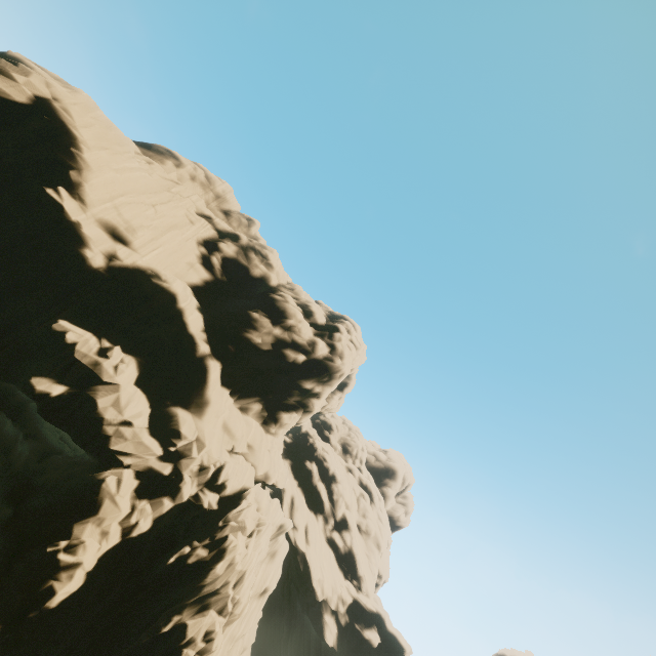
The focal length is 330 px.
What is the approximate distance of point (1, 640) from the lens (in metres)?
12.8

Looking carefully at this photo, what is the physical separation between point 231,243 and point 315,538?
34084mm

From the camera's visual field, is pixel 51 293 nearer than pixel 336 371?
Yes

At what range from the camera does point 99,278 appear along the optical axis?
21156mm

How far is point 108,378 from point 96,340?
267 cm

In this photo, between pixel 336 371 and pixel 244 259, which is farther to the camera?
pixel 244 259

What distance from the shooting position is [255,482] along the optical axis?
2450 cm

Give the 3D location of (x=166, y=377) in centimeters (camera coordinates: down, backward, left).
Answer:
(336, -2214, 1090)

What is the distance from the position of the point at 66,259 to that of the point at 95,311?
363 centimetres

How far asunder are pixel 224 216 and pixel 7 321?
24843mm

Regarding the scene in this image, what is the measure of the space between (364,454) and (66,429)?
51.1 metres

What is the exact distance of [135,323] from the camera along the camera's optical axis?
22391 mm

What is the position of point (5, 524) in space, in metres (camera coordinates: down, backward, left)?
(8.52, -14.23, 13.99)

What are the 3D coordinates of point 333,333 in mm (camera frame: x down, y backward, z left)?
(576, -33500, -576)

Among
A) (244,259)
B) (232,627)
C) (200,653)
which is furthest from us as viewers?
(244,259)

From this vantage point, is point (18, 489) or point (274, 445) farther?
point (274, 445)

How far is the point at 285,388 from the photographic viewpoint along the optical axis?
28.8 m

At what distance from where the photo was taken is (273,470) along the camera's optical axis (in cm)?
2530

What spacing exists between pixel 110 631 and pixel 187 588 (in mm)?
3877

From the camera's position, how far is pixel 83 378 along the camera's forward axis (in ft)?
61.1

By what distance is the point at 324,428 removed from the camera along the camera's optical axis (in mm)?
58969

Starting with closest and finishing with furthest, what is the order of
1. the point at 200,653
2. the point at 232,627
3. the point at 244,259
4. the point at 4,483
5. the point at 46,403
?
the point at 4,483, the point at 46,403, the point at 200,653, the point at 232,627, the point at 244,259

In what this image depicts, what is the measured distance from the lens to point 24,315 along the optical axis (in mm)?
18688
